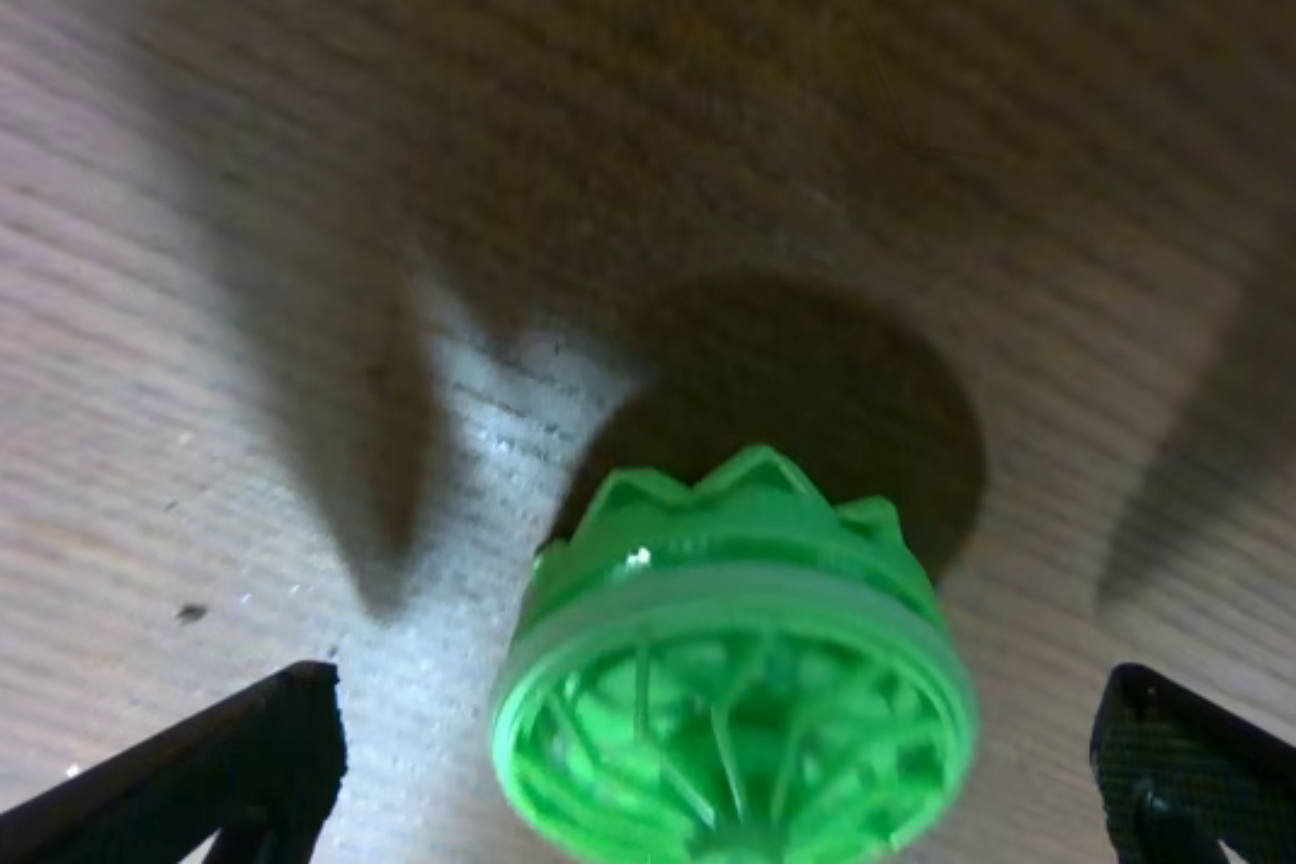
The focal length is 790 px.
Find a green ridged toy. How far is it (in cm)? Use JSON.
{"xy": [736, 709], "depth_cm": 7.7}
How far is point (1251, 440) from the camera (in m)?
0.089
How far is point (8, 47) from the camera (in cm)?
6.7
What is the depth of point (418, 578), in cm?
10.1
